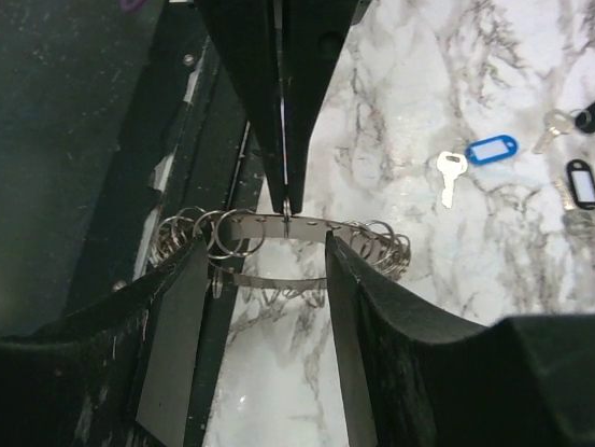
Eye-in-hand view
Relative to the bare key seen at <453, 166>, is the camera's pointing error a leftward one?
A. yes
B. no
A.
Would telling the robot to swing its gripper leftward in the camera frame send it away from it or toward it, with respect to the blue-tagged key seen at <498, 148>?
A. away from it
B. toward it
A.
